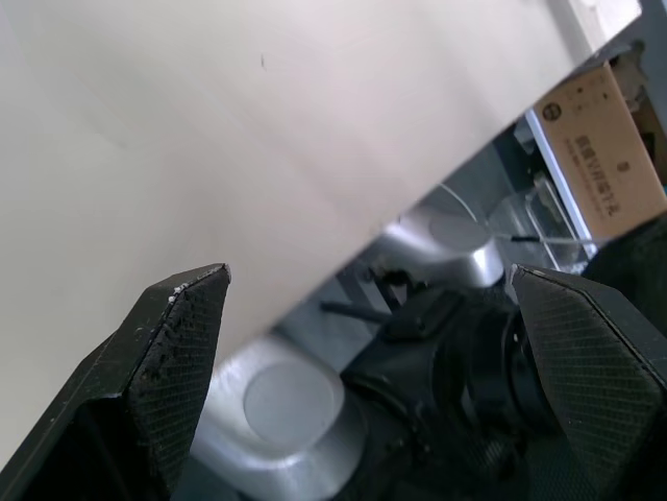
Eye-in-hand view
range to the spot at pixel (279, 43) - 159 millimetres
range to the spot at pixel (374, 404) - 282 millimetres
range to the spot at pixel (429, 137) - 206 millimetres
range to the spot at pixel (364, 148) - 174 millimetres
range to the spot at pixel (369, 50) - 192 millimetres
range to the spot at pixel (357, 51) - 187 millimetres
